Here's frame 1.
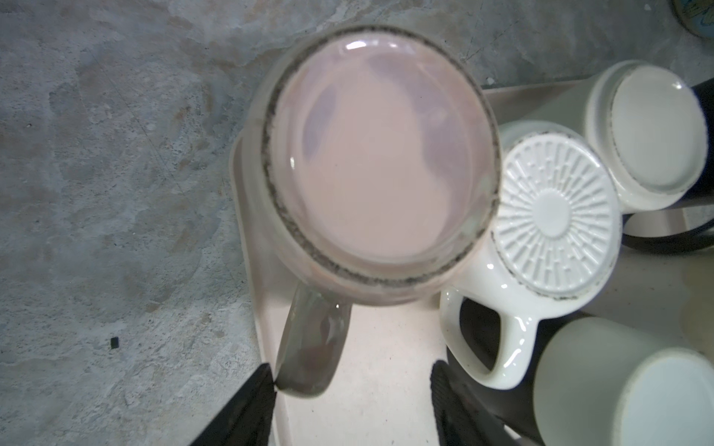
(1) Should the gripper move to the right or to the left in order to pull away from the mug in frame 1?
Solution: left
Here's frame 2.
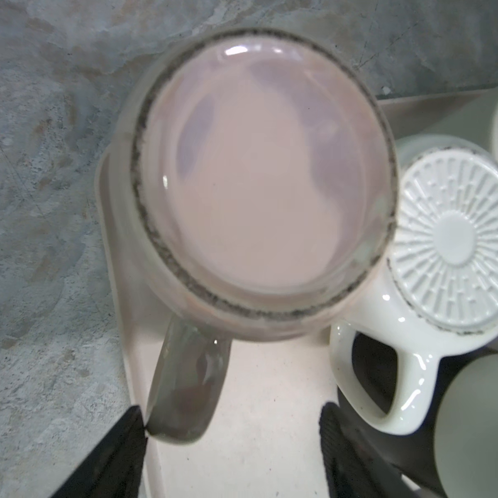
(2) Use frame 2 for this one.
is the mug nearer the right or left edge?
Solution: right
